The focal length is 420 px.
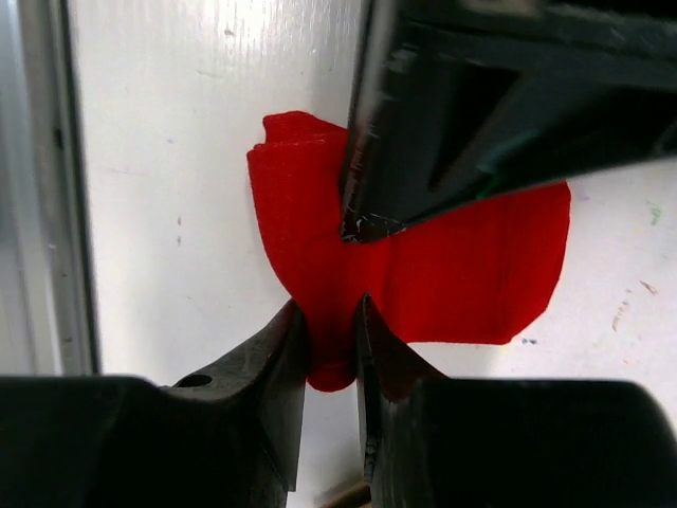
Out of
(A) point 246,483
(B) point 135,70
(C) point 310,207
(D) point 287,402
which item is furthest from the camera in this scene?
(B) point 135,70

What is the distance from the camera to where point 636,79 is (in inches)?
2.75

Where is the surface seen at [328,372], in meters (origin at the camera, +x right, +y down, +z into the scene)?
(-0.006, 0.037, 0.129)

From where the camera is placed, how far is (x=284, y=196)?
4.56 inches

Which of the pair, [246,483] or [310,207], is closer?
[246,483]

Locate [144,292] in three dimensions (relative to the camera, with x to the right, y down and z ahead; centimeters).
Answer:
(-8.1, 1.6, 16.6)

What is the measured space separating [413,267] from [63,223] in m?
0.132

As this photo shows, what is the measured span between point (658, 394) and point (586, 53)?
186 mm

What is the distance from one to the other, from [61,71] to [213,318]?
0.102 m

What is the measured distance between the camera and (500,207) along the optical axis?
0.490ft

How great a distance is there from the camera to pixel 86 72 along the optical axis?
0.140 metres

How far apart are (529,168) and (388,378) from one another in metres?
0.062

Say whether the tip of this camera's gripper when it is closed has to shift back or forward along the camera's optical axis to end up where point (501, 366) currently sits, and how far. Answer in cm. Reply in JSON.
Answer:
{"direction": "forward", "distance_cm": 3.1}

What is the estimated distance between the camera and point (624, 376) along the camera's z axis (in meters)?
0.183

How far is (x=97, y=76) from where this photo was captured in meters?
0.140

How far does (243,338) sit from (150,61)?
4.27 inches

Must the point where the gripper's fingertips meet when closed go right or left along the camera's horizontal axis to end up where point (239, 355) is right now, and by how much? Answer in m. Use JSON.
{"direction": "left", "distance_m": 0.018}

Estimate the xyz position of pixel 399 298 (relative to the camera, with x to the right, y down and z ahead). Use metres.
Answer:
(0.019, 0.017, 0.153)

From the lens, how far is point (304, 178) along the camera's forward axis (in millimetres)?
115

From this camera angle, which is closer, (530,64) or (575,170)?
(530,64)

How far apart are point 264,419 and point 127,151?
121 millimetres

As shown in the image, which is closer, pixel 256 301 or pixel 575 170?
pixel 575 170

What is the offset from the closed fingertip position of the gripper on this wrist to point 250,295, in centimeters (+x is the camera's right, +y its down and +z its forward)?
(-3.4, -0.1, 1.8)

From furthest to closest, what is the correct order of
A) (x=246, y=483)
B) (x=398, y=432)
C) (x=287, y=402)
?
(x=287, y=402) → (x=246, y=483) → (x=398, y=432)

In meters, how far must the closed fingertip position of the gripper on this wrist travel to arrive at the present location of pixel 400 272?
0.027

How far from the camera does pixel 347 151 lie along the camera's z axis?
0.111 metres

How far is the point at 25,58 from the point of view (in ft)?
0.450
